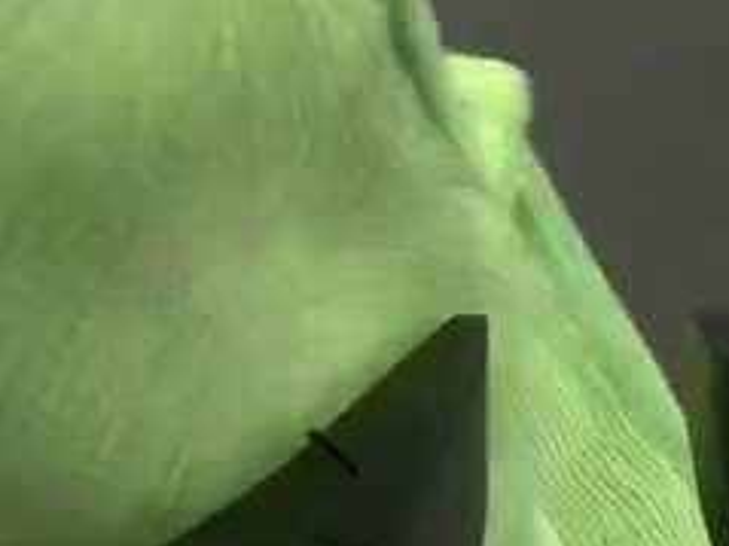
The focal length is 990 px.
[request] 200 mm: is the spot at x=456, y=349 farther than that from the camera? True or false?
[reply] false
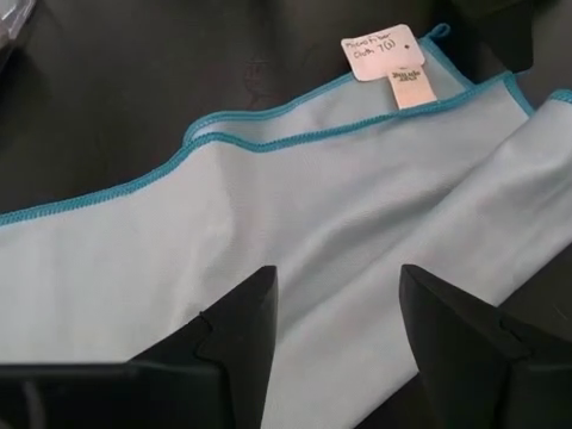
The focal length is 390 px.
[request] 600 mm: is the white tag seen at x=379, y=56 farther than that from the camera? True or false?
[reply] false
